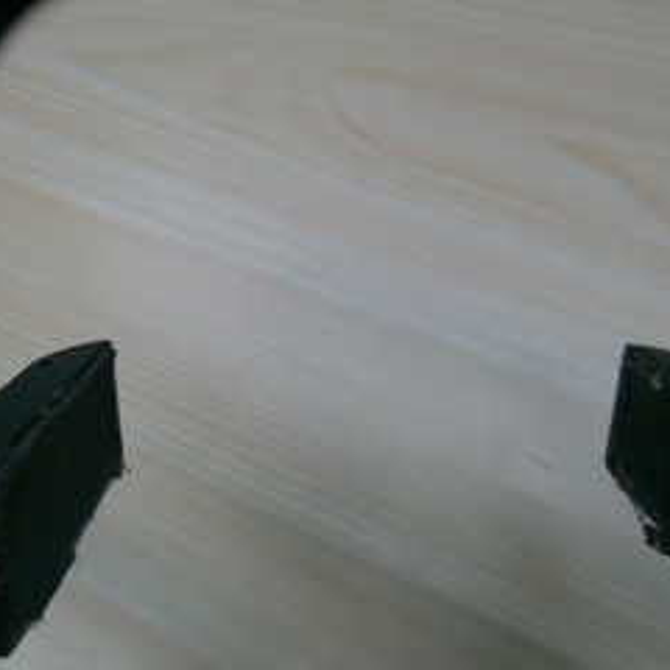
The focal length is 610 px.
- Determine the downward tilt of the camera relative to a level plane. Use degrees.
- 62°
